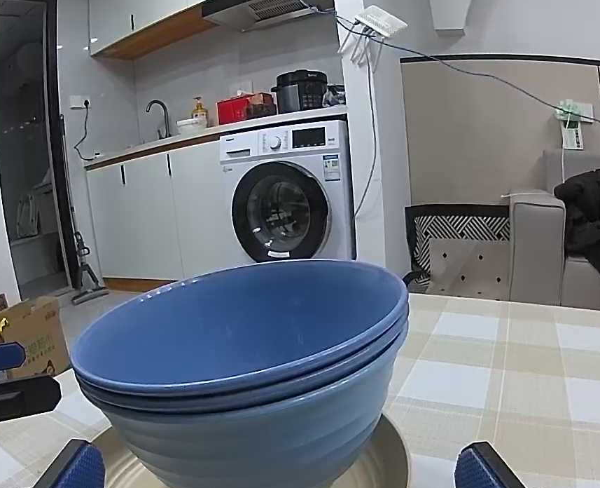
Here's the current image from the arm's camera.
Depth-wise, the spot at (x=519, y=15) exceeds the cardboard box at pixel (x=28, y=324) by 1.8 feet.
Depth-wise, the spot at (x=458, y=23) exceeds the spot at (x=166, y=415) by 6.3 feet.
Depth-wise, the spot at (x=470, y=246) exceeds the spot at (x=358, y=428) by 6.9 feet.
